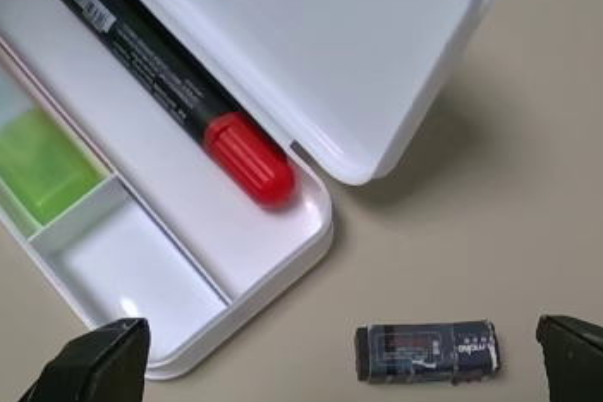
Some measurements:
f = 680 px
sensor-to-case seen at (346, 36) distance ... 19.6 cm
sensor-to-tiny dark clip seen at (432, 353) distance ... 20.2 cm
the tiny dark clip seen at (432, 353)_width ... 1.8 cm
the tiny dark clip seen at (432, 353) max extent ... 4.2 cm
